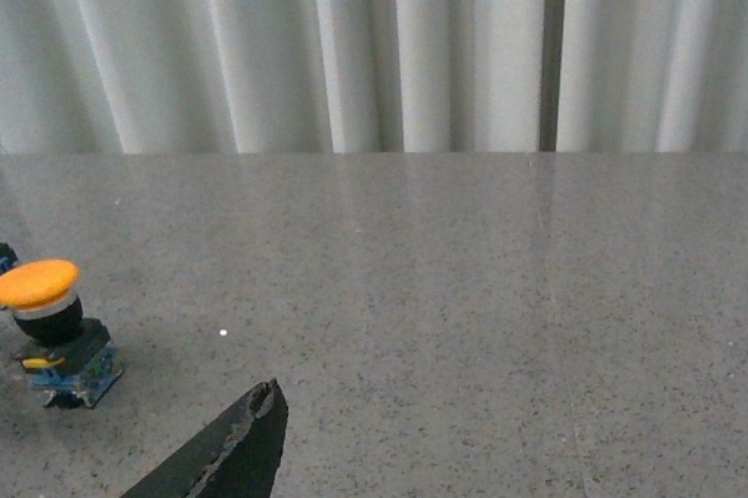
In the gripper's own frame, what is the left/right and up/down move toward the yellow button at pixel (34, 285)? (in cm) left by 21.8 / down by 8.5
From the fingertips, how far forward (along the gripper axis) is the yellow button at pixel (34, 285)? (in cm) 16.9
